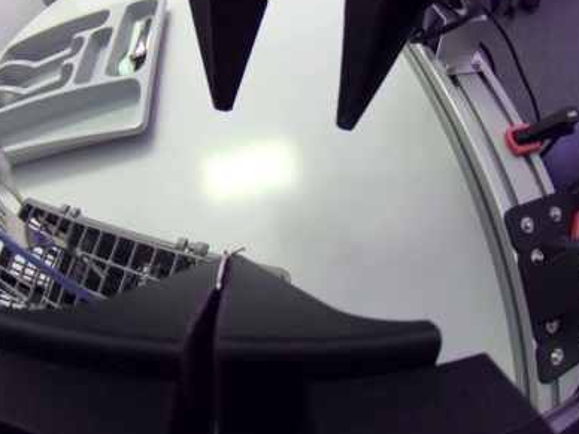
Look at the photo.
Check whether the distance from the camera to the spot at (161,163) is below 20 inches. Answer in JSON.
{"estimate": true}

Which object, the spot at (458,249) or the spot at (330,146), has more distance to the camera? Answer in JSON.
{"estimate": "spot at (330,146)"}

What's the range from the camera to the spot at (44,206) (inches)? Answer in JSON.
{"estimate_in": 8.0}

Please report the distance between the lens and the spot at (500,11). Answer in inches. Answer in JSON.
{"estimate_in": 54.4}

